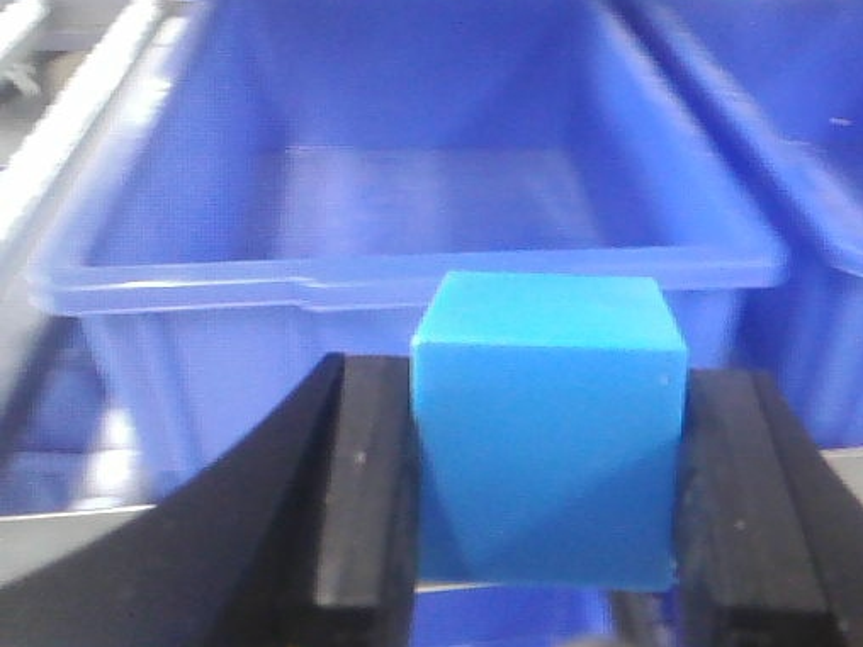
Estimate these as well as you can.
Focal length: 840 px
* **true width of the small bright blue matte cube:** 3.2 centimeters
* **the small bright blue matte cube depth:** 10.2 centimeters
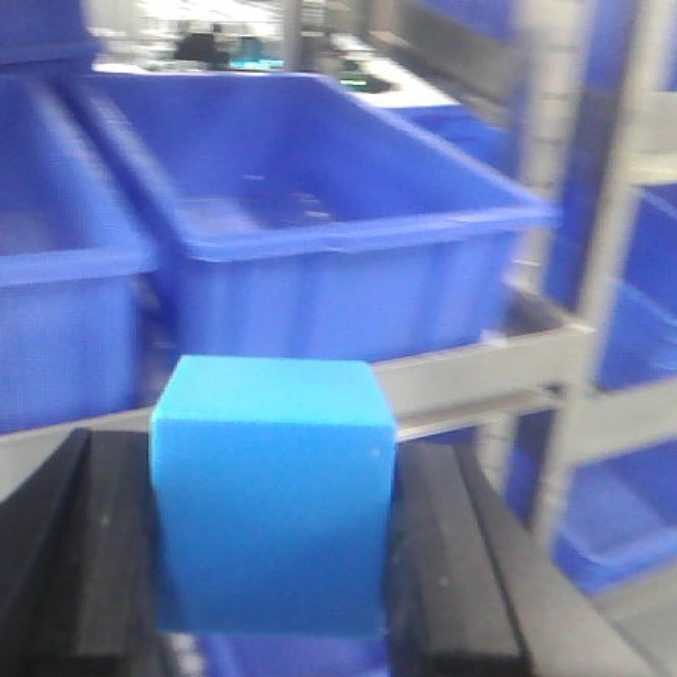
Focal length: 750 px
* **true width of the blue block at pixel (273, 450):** 3.3 centimeters
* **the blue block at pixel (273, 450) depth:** 10.5 centimeters
